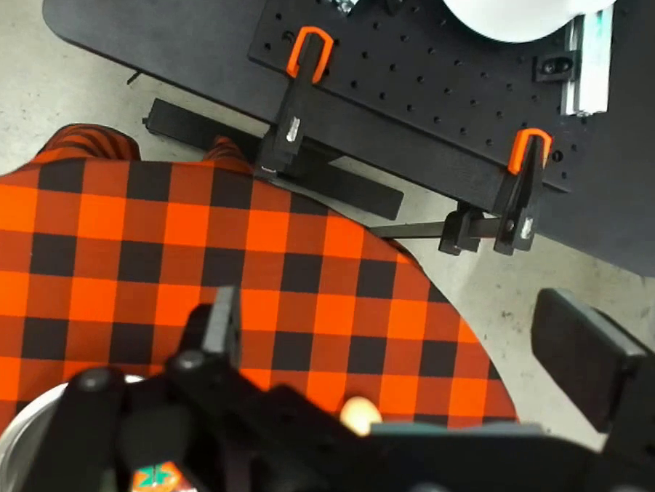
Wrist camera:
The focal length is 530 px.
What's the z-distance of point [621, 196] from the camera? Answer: 51.6 cm
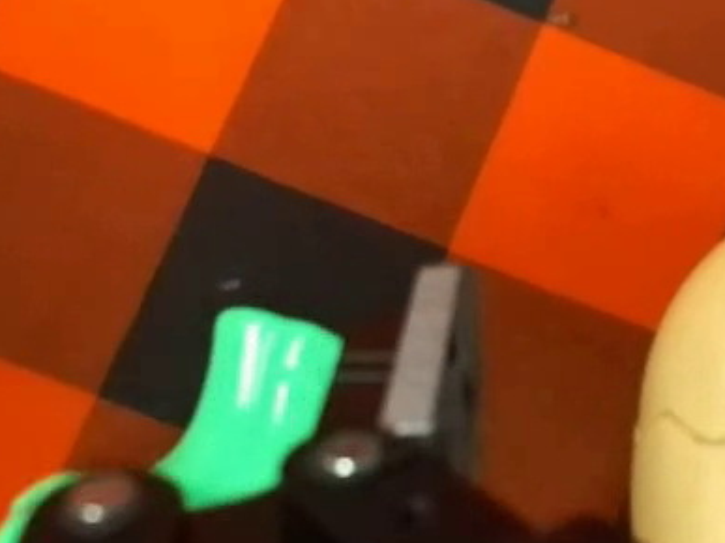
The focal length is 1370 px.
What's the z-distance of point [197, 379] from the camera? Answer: 22.5 cm
